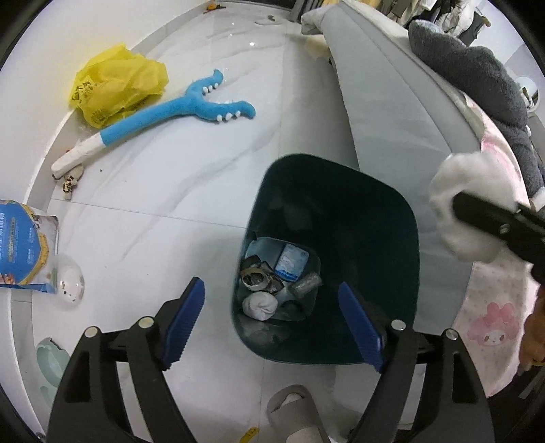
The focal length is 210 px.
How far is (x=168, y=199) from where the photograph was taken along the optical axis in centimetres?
46.1

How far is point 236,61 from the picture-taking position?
0.697m

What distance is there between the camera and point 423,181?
229mm

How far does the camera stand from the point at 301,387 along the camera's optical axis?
0.387m

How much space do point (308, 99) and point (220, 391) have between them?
95.9 cm

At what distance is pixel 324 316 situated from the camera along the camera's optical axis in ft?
1.325

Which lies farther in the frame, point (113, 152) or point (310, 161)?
point (113, 152)

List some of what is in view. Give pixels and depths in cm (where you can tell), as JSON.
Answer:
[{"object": "dark teal trash bin", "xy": [382, 218], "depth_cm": 29.2}, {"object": "cardboard tape roll", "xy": [254, 278], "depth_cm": 43.1}, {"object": "yellow plastic bag", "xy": [116, 85]}, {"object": "sock", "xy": [471, 176]}, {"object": "blue plush grabber toy", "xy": [177, 112], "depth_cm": 51.5}, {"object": "blue snack bag", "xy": [24, 245]}]

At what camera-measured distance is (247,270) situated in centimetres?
42.1

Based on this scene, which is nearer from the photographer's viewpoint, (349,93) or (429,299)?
(429,299)

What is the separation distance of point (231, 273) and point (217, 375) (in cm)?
24.0

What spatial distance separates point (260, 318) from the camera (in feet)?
1.278

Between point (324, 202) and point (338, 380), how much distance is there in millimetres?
292

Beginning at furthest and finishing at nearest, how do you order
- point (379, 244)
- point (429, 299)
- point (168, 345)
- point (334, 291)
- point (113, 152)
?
1. point (113, 152)
2. point (334, 291)
3. point (379, 244)
4. point (429, 299)
5. point (168, 345)

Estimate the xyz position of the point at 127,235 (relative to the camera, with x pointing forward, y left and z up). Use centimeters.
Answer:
(41.0, 33.6, -2.3)

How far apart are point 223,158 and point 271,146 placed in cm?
14.7

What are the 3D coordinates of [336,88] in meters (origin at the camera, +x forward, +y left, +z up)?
(0.771, -0.299, 0.624)

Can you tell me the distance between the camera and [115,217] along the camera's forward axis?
0.412 meters
